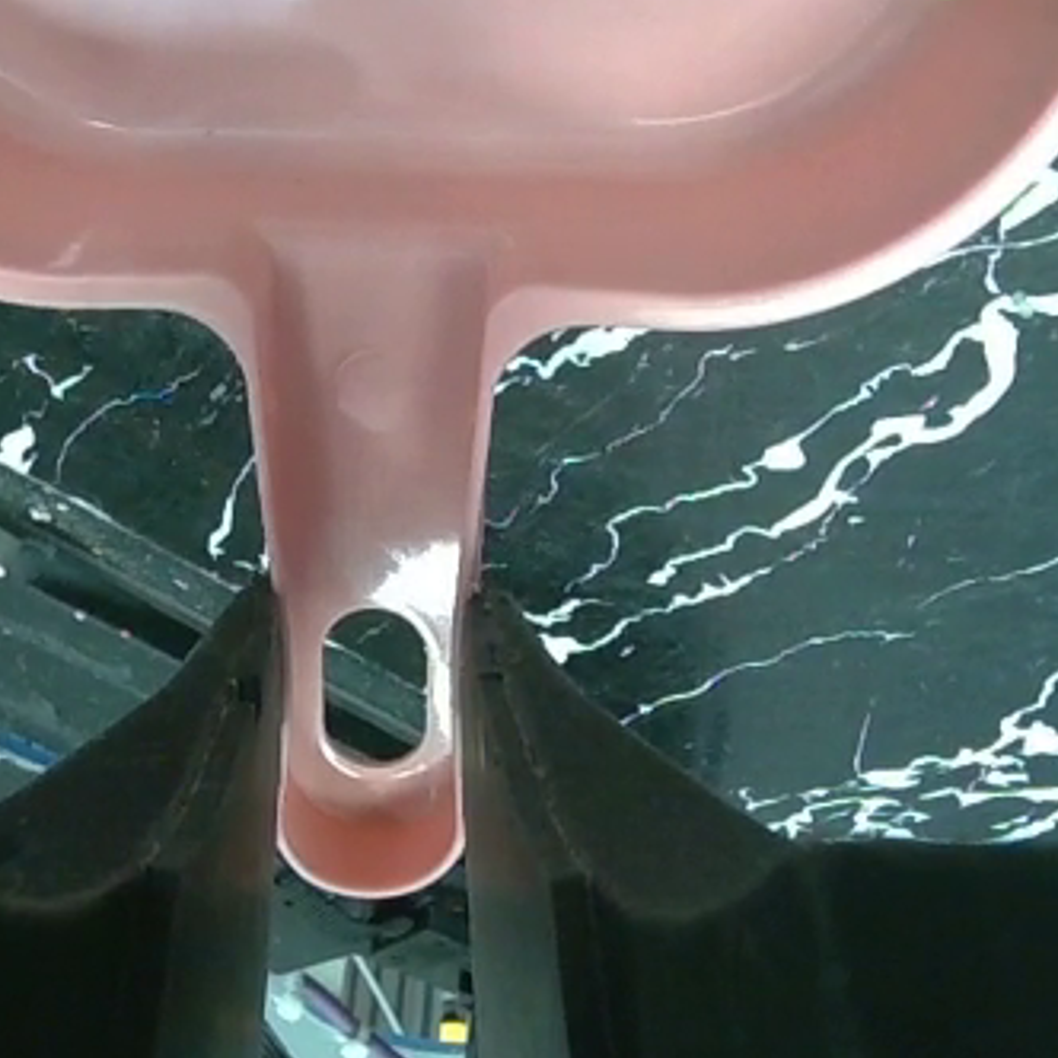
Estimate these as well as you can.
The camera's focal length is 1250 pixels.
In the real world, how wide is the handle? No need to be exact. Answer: 1 in.
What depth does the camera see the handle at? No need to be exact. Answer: 5 in.
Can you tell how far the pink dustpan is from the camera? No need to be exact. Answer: 6 in.
